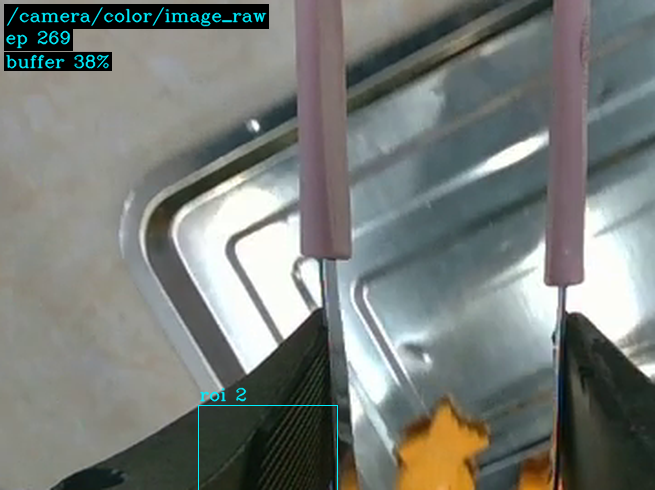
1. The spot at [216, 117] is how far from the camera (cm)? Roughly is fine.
36 centimetres.
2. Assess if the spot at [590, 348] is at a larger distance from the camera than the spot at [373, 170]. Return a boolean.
False
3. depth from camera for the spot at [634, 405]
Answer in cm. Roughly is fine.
9 centimetres.
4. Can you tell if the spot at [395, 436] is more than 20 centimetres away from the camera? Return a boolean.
True
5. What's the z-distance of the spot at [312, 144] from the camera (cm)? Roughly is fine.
13 centimetres.
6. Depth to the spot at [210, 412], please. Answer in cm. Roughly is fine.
10 centimetres.
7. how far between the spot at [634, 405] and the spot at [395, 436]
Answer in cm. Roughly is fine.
30 centimetres.
